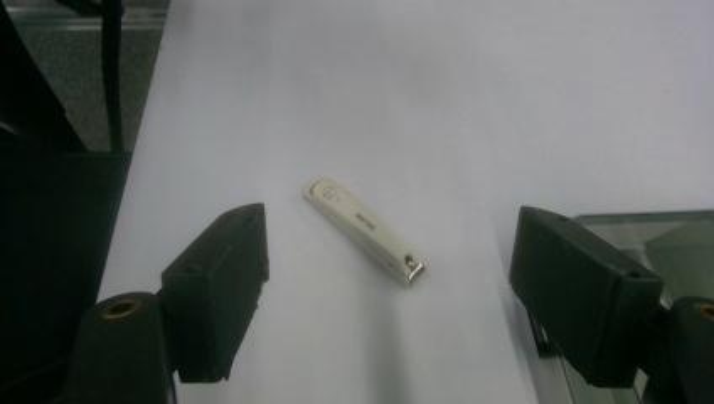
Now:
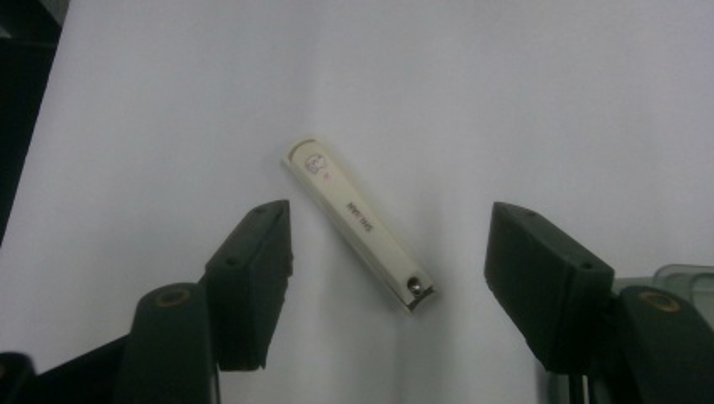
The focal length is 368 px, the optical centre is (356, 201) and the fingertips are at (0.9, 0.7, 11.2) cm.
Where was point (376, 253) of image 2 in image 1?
[379, 241]
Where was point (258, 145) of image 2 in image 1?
[285, 186]
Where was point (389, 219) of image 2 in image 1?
[393, 220]
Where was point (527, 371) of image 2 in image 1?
[509, 323]
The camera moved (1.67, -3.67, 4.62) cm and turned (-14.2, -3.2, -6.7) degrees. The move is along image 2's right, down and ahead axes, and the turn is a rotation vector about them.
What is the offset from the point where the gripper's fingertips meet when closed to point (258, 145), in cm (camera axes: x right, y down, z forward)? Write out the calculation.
Match in image 1: (285, 186)
Lens distortion: small
Without the rotation = (285, 186) rotated by (14.2, 3.2, 6.7) degrees = (311, 85)
Shift in y = 85 − 145 = -60 px
Pixels from centre = 85 − 201 = -116 px
Depth = (focal length × move down − pixels from centre × move ahead) ÷ shift = (368 × (-3.67) − (-116) × 4.62) ÷ (-60) = (-1350.56 − (-535.92)) ÷ (-60) = -814.64 ÷ (-60) = 13.6 cm
Right of the camera = (x − centre x) × depth ÷ focal length = (258 − 356) × 13.6 ÷ 368 = -3.6 cm
Down from the camera = (y − centre y) × depth ÷ focal length = (145 − 201) × 13.6 ÷ 368 = -2.1 cm
Offset = (right, down, depth) − fingertips = (-3.6, -2.1, 13.6) − (0.9, 0.7, 11.2) = (-4.5, -2.8, 2.4) cm
Between the fingers? no
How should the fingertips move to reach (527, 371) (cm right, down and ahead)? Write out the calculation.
Match in image 1: (509, 323)
Lens distortion: small
Without the rotation = (509, 323) rotated by (14.2, 3.2, 6.7) degrees = (515, 247)
Shift in y = 247 − 371 = -124 px
Pixels from centre = 247 − 201 = 46 px
Depth = (focal length × move down − pixels from centre × move ahead) ÷ shift = (368 × (-3.67) − 46 × 4.62) ÷ (-124) = (-1350.56 − 212.52) ÷ (-124) = -1563.08 ÷ (-124) = 12.6 cm
Right of the camera = (x − centre x) × depth ÷ focal length = (527 − 356) × 12.6 ÷ 368 = 5.9 cm
Down from the camera = (y − centre y) × depth ÷ focal length = (371 − 201) × 12.6 ÷ 368 = 5.8 cm
Offset = (right, down, depth) − fingertips = (5.9, 5.8, 12.6) − (0.9, 0.7, 11.2) = (5.0, 5.1, 1.4) cm
Between the fingers? no
